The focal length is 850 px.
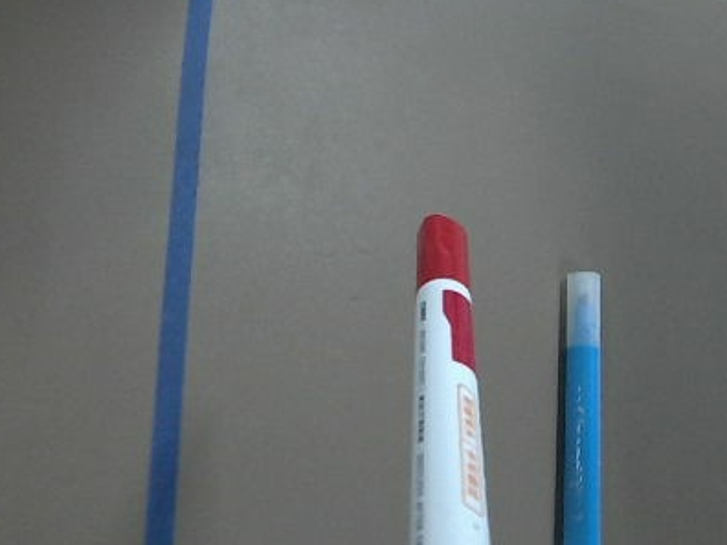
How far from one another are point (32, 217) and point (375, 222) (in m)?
0.134

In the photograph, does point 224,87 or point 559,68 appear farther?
point 559,68

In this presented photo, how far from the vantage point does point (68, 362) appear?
0.955 ft

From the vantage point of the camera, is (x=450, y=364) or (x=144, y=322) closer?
(x=450, y=364)

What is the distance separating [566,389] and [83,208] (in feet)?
0.699

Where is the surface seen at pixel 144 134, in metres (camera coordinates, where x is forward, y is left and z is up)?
(0.326, 0.084, 0.053)

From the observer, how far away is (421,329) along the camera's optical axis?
17.6 centimetres

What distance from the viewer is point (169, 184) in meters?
0.324

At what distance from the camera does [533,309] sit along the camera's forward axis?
382 mm

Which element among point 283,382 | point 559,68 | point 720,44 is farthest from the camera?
point 720,44

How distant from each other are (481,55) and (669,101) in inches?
4.83

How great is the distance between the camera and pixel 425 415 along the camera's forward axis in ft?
0.522

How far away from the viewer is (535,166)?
16.05 inches

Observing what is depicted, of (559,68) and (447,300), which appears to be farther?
(559,68)

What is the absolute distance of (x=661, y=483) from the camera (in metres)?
0.384

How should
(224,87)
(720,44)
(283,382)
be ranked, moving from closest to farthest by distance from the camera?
(283,382)
(224,87)
(720,44)

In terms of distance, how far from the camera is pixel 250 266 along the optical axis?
0.329m

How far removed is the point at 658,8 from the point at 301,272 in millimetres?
289

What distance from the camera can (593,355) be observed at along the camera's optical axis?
15.02 inches

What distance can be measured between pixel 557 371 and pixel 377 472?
0.099 metres

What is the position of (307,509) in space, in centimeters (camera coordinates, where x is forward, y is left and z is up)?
(31.2, 2.0, -8.4)

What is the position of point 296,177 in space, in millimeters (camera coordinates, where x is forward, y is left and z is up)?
(349, 28, 39)

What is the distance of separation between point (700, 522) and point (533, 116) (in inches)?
7.99
